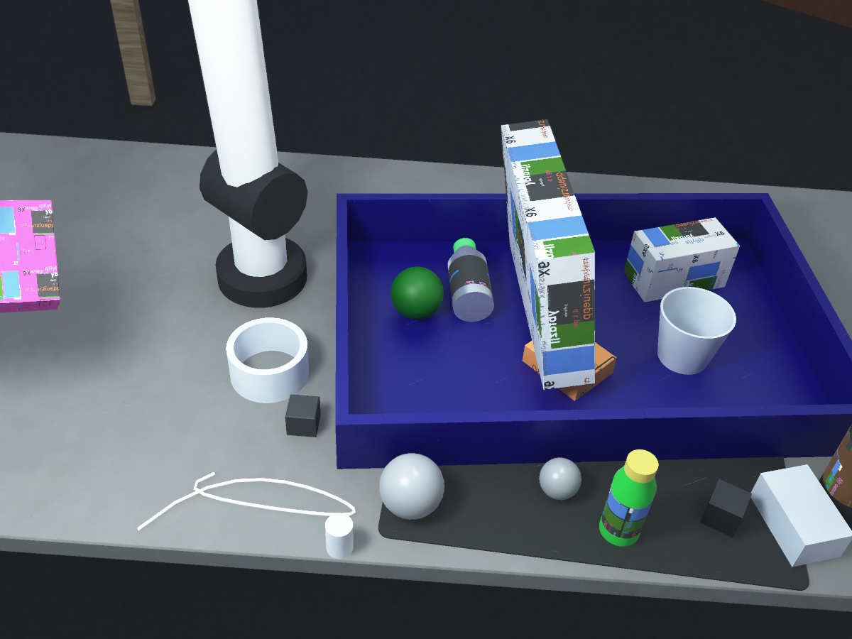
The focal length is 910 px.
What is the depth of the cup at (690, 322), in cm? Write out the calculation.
Real size: about 10.5 cm
Opposite edges: (662, 363), (712, 292)
Apparent size = sqrt((712 - 662)^2 + (363 - 292)^2) = 87 px
Distance from the camera = focal length * real size / apparent size = 910 * 10.5 / 87 = 109.8 cm
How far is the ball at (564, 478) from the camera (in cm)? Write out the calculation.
Real size: about 4.2 cm
Opposite edges: (539, 478), (581, 478)
Apparent size = 581 - 539 = 42 px
Distance from the camera = focal length * real size / apparent size = 910 * 4.2 / 42 = 91.0 cm
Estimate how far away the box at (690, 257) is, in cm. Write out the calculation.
Real size: about 14.6 cm
Opposite edges: (624, 269), (738, 249)
Apparent size = sqrt((738 - 624)^2 + (269 - 249)^2) = 116 px
Distance from the camera = focal length * real size / apparent size = 910 * 14.6 / 116 = 114.5 cm
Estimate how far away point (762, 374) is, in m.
1.116
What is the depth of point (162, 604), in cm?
155.9
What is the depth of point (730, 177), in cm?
257.8
